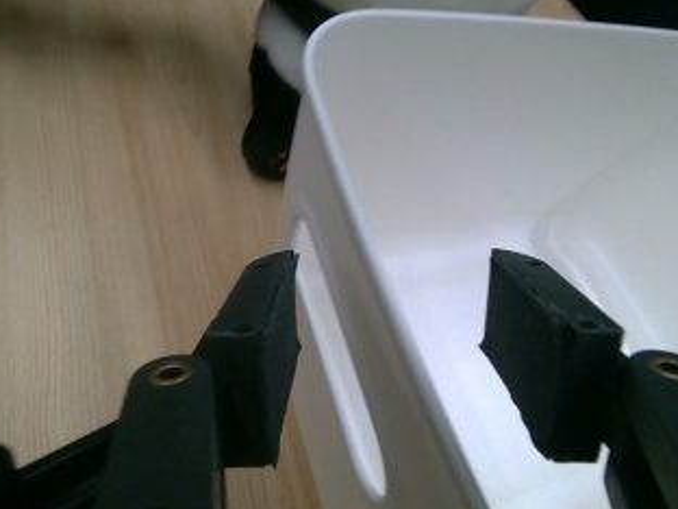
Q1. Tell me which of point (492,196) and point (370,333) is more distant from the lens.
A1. point (492,196)

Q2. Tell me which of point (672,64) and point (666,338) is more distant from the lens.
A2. point (666,338)

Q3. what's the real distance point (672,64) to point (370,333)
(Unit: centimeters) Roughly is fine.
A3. roughly 26 cm

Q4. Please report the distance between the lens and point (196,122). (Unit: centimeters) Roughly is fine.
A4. roughly 30 cm

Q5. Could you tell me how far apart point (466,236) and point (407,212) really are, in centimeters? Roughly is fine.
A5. roughly 5 cm

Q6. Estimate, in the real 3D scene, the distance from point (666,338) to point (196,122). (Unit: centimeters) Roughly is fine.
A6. roughly 33 cm

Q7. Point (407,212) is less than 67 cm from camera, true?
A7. yes

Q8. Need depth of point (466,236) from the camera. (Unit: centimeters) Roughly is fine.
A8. roughly 30 cm

